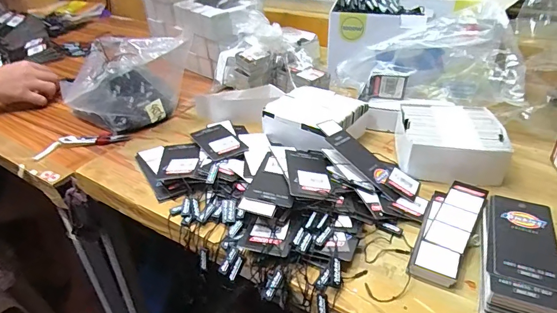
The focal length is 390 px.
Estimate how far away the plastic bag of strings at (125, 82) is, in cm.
57.3
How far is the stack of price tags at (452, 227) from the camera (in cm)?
39.8
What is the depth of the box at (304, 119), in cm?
54.7
